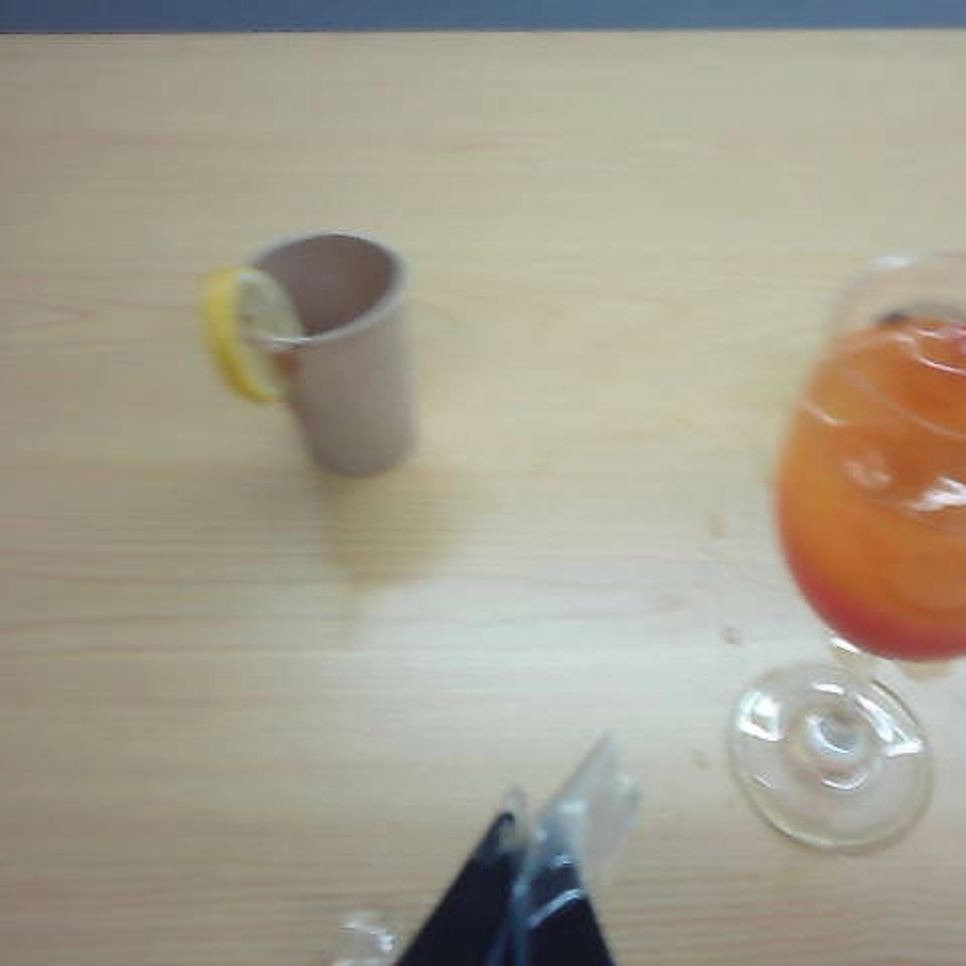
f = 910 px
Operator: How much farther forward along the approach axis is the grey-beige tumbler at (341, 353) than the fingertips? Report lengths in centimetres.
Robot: 28.8cm or so.
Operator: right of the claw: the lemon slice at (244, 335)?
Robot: No.
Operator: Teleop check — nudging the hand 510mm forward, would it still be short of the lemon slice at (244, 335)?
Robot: No.
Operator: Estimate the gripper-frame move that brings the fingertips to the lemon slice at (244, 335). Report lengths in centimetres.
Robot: The gripper should go 13.4cm to the left, 4.0cm down and 26.8cm forward.
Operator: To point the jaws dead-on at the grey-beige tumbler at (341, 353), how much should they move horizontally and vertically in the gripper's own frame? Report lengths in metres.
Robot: It's 0.105m to the left and 0.055m down.
